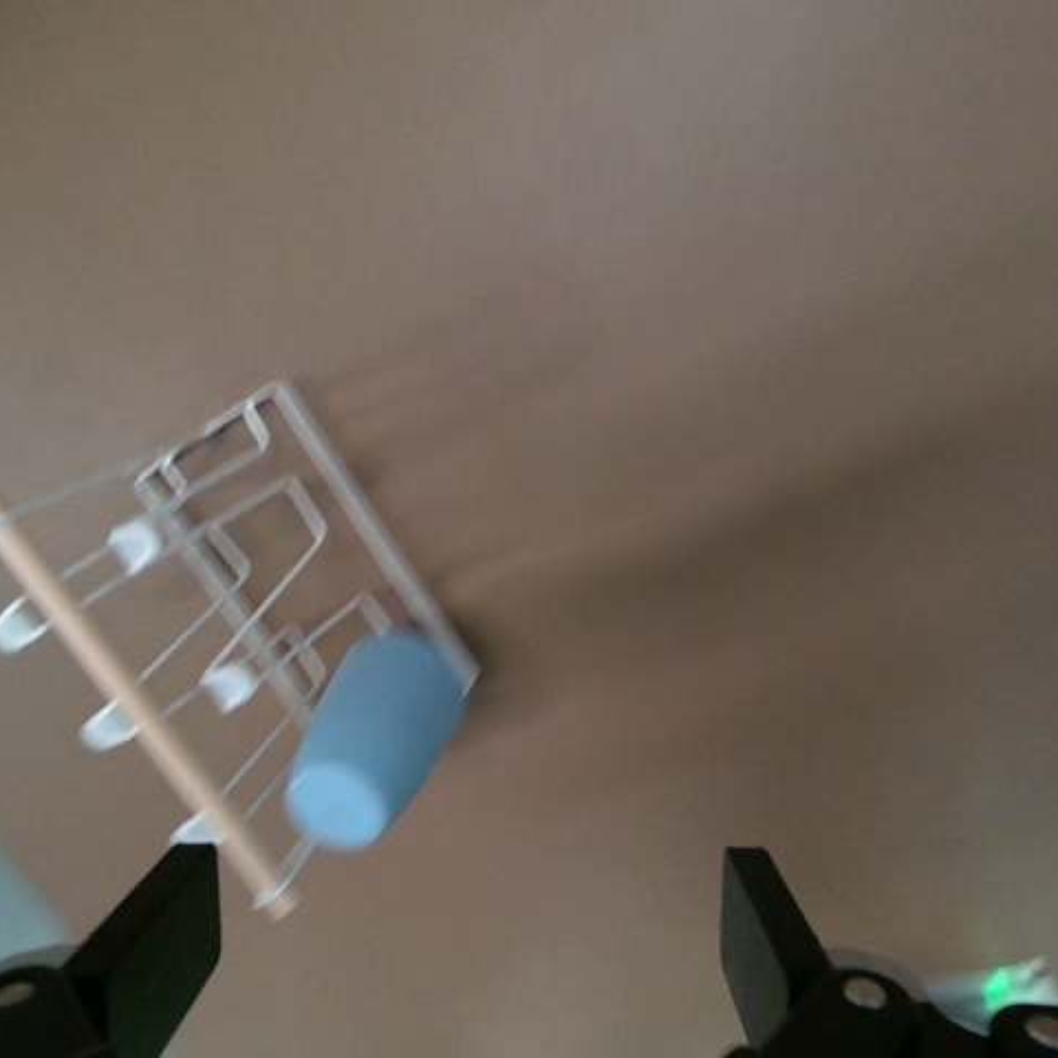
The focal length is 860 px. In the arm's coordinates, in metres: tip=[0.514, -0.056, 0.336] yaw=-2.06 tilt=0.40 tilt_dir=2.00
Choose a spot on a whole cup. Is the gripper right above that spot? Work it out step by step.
Whole cup: pixel (373, 739)
Where the gripper would land: (663, 413)
Gap right in the image ~ -0.133 m
Gap up in the image ~ -0.151 m
Image right, in the arm's axes = (cos(yaw), sin(yaw)) = (cos(-2.06), sin(-2.06)) = (-0.470, -0.883)
Image up, in the arm's axes = (-sin(yaw), cos(yaw)) = (0.883, -0.470)
Move = gap right * image right + gap up * image up = -0.133 * (-0.470, -0.883) + (-0.151) * (0.883, -0.470) = (-0.071, 0.188) m
Target = tip + move = (0.514, -0.056) + (-0.071, 0.188) = (0.443, 0.132) m
Length of the move = sqrt((-0.071)**2 + 0.188**2) = 0.201 m
Lined up (within 0.02 m)? 0.201 >= 0.02, so no
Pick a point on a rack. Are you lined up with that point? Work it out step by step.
Rack: pixel (133, 545)
Where the gripper would land: (663, 413)
Gap right in the image ~ -0.226 m
Gap up in the image ~ -0.032 m
Image right, in the arm's axes = (cos(yaw), sin(yaw)) = (cos(-2.06), sin(-2.06)) = (-0.470, -0.883)
Image up, in the arm's axes = (-sin(yaw), cos(yaw)) = (0.883, -0.470)
Move = gap right * image right + gap up * image up = -0.226 * (-0.470, -0.883) + (-0.032) * (0.883, -0.470) = (0.078, 0.215) m
Target = tip + move = (0.514, -0.056) + (0.078, 0.215) = (0.592, 0.159) m
Length of the move = sqrt(0.078**2 + 0.215**2) = 0.229 m
Lined up (within 0.02 m)? 0.229 >= 0.02, so no
